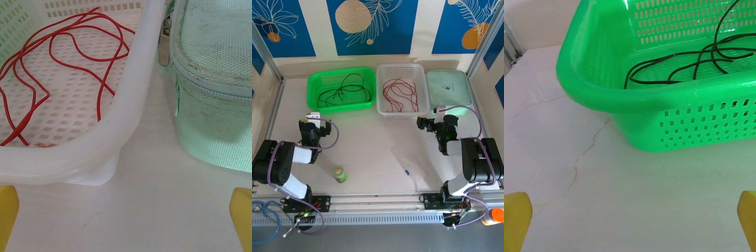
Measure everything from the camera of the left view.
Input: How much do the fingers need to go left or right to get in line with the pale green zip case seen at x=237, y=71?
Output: Right: 5.6cm
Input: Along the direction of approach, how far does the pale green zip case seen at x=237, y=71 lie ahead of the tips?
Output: Approximately 3.8cm
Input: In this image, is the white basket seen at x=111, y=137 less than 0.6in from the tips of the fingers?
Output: No
